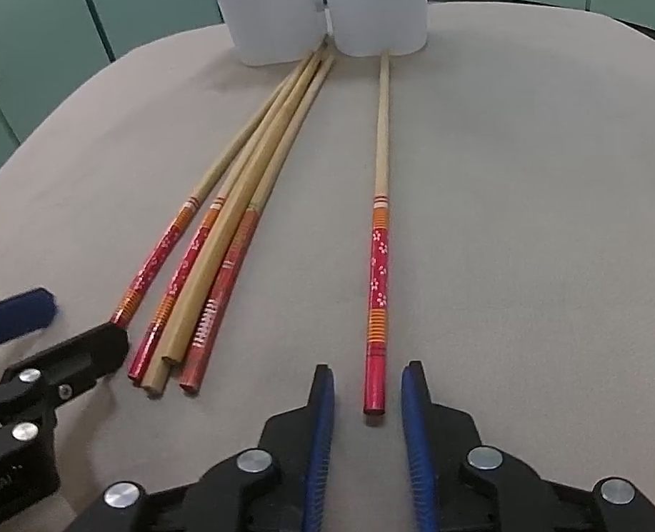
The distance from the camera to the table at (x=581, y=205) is 5.9 inches.
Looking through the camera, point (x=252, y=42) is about 10.8 inches away.
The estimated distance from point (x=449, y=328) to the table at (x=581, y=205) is 3.1 inches.
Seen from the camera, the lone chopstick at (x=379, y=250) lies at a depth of 5.9 inches.
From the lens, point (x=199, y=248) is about 6.8 inches away.
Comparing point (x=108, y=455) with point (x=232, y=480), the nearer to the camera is point (x=232, y=480).
